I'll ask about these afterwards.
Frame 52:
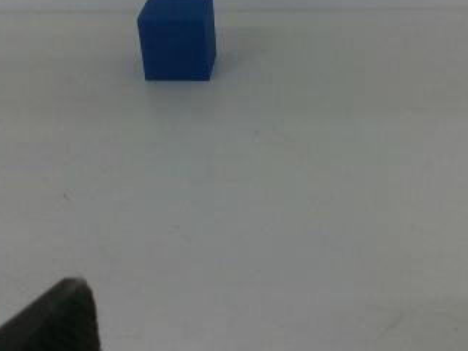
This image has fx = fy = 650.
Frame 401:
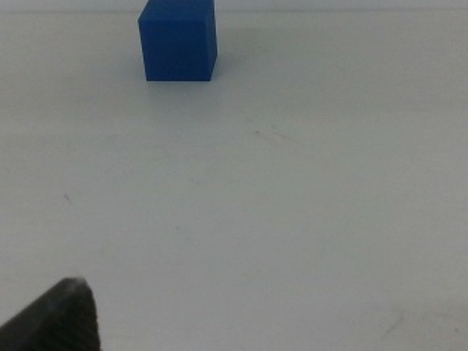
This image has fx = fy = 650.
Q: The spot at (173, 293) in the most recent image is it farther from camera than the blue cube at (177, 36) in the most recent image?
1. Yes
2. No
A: 2
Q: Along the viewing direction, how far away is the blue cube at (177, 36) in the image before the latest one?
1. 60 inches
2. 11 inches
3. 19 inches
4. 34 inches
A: 3
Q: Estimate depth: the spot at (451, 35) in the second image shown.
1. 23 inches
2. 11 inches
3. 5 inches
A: 1
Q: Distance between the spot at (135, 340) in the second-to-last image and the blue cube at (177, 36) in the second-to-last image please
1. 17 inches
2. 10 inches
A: 2
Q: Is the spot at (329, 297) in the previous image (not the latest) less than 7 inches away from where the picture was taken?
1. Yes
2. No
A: 2
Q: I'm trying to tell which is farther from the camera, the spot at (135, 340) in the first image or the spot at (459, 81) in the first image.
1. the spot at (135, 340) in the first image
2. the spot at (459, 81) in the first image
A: 2
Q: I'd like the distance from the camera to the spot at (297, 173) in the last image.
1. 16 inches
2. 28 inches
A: 1
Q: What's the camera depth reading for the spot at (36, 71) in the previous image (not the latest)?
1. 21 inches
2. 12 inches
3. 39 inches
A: 1
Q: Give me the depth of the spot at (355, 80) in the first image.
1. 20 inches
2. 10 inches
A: 1
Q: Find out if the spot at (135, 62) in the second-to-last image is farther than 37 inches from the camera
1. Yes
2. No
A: 2
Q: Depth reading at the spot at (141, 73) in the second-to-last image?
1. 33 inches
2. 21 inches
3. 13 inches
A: 2
